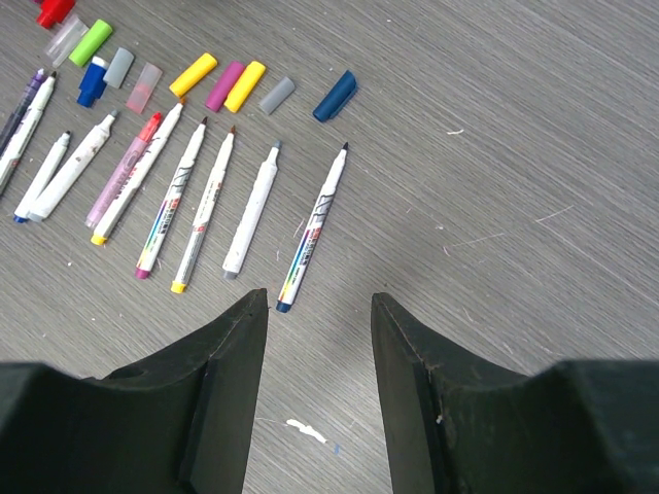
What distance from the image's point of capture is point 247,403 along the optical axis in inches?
4.41

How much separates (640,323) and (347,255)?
0.210 metres

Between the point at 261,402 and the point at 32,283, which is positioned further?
the point at 32,283

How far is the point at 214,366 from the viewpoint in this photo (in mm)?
80

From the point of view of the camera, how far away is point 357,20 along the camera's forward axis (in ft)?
1.028

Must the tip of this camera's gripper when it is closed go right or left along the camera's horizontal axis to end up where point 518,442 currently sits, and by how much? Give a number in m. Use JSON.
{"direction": "right", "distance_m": 0.024}

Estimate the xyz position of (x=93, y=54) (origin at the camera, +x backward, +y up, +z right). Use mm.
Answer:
(-332, 164, -192)

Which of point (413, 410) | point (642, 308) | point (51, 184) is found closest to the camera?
point (413, 410)

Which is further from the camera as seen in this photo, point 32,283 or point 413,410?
point 32,283

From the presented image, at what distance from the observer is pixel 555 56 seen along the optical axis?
0.297 m

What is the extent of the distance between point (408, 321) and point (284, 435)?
23.0cm

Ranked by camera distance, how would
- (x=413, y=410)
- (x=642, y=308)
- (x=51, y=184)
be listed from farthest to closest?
(x=51, y=184) → (x=642, y=308) → (x=413, y=410)

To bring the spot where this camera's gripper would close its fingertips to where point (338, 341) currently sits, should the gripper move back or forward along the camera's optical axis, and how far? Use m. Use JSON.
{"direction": "forward", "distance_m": 0.150}

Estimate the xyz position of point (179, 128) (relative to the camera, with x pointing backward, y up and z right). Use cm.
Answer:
(-32.2, 9.9, -11.5)

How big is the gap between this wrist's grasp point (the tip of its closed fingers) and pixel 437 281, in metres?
0.168

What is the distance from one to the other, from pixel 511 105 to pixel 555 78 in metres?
0.038

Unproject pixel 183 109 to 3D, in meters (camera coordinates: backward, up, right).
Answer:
(-0.323, 0.114, -0.112)

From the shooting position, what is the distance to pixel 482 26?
30.3 centimetres

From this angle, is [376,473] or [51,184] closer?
[376,473]

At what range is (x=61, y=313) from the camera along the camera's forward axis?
323 mm

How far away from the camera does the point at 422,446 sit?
7.2 cm

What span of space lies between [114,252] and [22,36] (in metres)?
0.206

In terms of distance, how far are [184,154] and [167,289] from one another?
0.347 feet

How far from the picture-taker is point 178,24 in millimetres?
328

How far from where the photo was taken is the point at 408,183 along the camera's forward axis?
0.302 meters

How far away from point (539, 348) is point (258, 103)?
0.272m

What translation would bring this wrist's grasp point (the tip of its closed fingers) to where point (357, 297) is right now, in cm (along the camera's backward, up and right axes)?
(-15.1, -1.6, 2.7)
